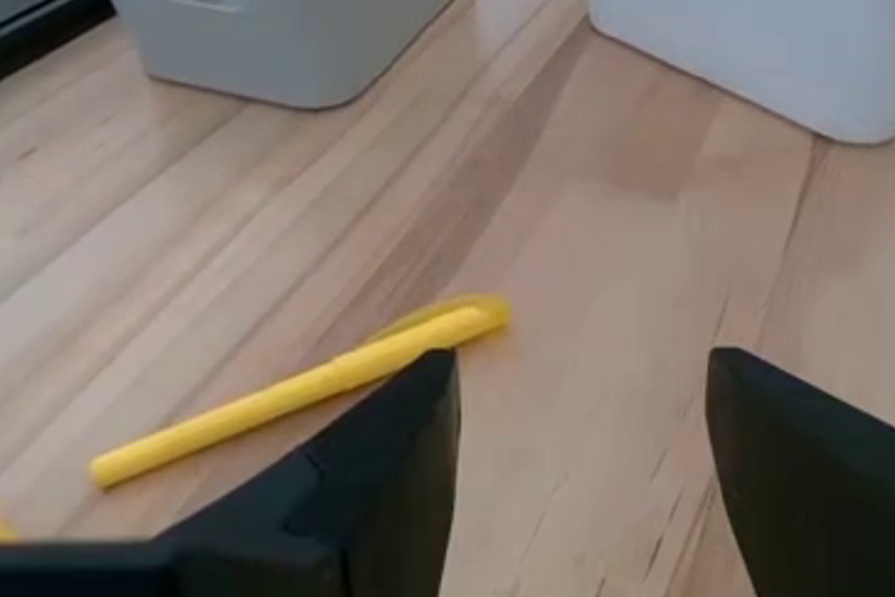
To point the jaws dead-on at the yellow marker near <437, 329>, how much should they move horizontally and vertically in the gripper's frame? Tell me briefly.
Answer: The gripper should go 3.7 centimetres left and 6.0 centimetres down.
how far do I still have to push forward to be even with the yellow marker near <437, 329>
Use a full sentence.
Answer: The remaining forward travel before the fingers are even with the yellow marker near <437, 329> is 14.7 centimetres.
